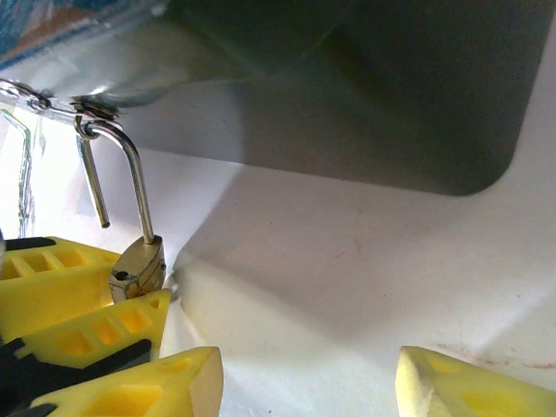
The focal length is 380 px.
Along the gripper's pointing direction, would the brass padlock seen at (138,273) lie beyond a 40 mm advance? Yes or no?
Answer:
Yes.
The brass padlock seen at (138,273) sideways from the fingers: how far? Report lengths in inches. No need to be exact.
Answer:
Left 3 in.
